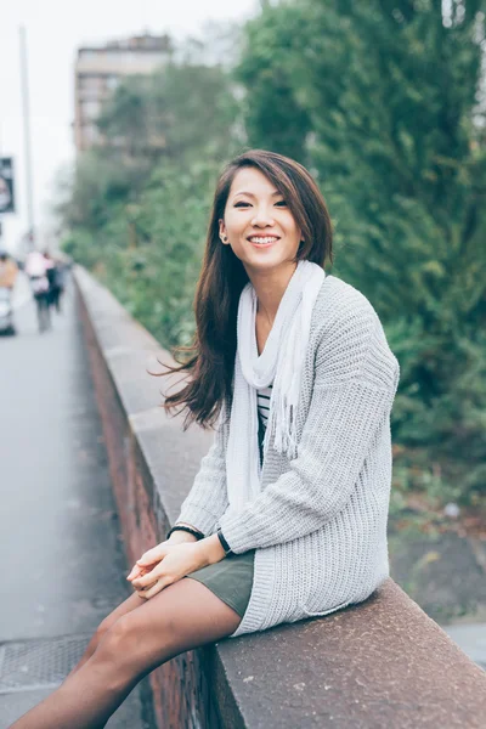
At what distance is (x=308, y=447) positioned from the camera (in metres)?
2.01

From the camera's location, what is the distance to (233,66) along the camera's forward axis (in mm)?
27141

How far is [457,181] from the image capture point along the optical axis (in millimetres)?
7605

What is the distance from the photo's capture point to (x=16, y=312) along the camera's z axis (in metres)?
24.2

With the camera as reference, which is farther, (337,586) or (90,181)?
(90,181)

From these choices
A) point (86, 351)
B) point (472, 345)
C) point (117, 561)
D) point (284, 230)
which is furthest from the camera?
point (86, 351)

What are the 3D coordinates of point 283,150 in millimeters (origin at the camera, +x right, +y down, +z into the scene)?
(1219, -6424, 24344)

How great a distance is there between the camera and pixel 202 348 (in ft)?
8.32

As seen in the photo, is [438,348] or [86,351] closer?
[438,348]

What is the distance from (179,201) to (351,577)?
8802 millimetres

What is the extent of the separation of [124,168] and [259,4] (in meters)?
14.7

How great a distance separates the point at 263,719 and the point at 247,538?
0.56 metres

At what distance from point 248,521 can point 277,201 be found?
0.88 metres

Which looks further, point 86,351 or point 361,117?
point 86,351

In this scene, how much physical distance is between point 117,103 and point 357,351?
4100cm

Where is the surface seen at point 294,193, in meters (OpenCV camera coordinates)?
(0.14, -0.46, 2.21)

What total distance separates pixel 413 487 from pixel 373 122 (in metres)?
3.44

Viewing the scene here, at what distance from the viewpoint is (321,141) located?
1076 centimetres

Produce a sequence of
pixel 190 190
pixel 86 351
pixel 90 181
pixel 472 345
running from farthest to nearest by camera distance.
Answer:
1. pixel 90 181
2. pixel 86 351
3. pixel 190 190
4. pixel 472 345

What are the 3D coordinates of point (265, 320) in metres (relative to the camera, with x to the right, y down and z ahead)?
(0.07, -0.13, 2.42)

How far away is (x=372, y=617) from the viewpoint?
1.96 m

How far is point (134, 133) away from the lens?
131 feet

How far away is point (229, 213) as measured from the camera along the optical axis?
2.32 meters
